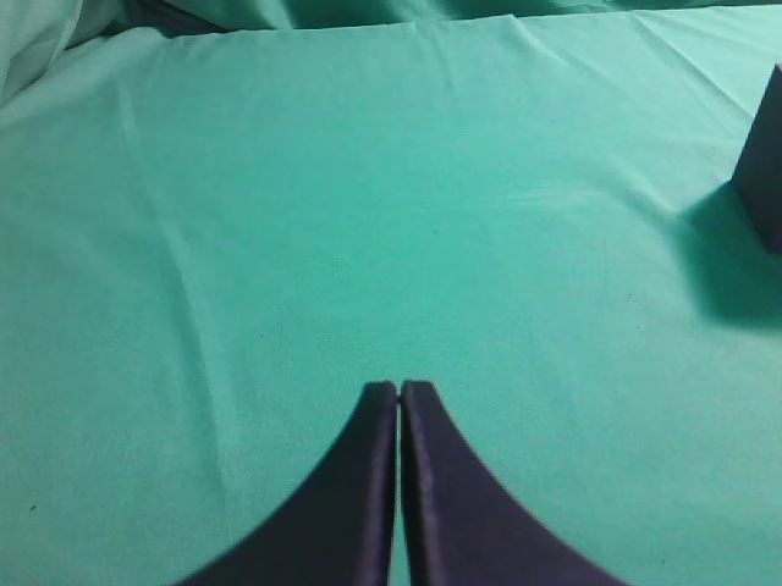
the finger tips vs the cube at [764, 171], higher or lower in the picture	lower
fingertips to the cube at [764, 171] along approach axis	25.0 centimetres
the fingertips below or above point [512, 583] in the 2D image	above
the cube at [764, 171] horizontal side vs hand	right
